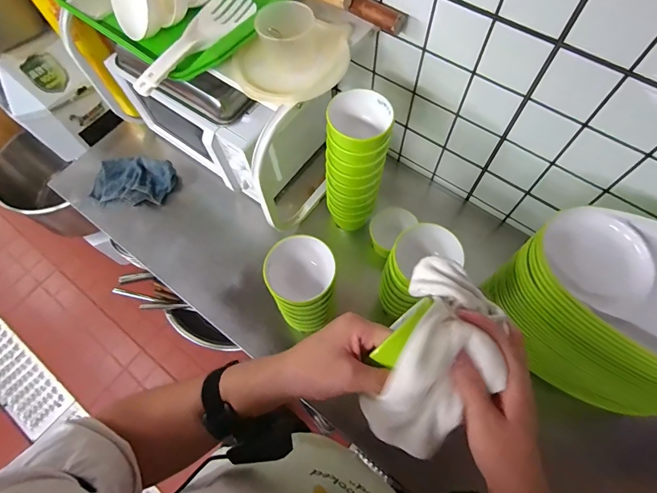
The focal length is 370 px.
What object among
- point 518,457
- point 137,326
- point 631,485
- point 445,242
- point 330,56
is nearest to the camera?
point 518,457

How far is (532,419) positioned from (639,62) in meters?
0.508

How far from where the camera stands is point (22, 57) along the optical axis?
0.920 metres

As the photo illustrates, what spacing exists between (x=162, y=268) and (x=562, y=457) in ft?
3.548

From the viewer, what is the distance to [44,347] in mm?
1730

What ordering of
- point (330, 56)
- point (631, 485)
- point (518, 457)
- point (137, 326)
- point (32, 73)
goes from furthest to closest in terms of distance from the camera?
1. point (137, 326)
2. point (32, 73)
3. point (631, 485)
4. point (330, 56)
5. point (518, 457)

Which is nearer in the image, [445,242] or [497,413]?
[497,413]

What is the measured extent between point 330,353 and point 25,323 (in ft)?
6.699

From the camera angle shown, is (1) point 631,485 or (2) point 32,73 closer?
(1) point 631,485

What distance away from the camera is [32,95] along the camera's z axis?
960 mm

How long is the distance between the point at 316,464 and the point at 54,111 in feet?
3.581

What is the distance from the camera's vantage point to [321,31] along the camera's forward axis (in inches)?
24.69

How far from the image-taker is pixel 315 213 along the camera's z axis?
0.951 meters

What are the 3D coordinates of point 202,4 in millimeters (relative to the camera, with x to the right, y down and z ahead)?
(-233, -448, 693)

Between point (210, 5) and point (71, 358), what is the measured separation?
5.421 ft

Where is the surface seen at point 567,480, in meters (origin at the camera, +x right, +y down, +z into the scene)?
(0.561, 0.548, 0.875)

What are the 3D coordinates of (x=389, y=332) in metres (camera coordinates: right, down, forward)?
(0.057, 0.080, 0.349)

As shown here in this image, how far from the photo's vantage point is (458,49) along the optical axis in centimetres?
65.8

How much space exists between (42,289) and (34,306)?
0.280 feet

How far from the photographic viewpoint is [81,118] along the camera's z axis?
1062 millimetres

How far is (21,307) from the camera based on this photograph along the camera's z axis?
5.895ft

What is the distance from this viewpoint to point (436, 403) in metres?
0.325

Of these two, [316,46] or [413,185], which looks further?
[413,185]
